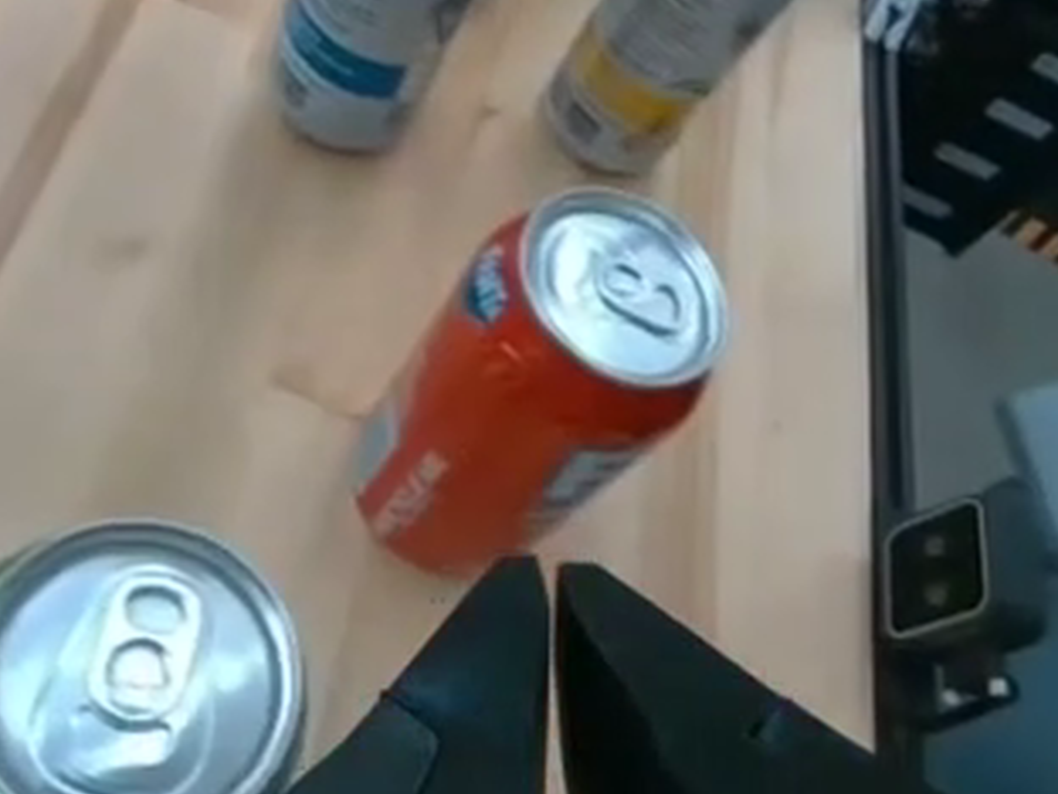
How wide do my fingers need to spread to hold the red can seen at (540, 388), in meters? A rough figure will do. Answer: 0.06
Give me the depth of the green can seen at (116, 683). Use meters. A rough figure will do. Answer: 0.18
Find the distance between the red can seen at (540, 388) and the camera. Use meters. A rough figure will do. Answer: 0.25
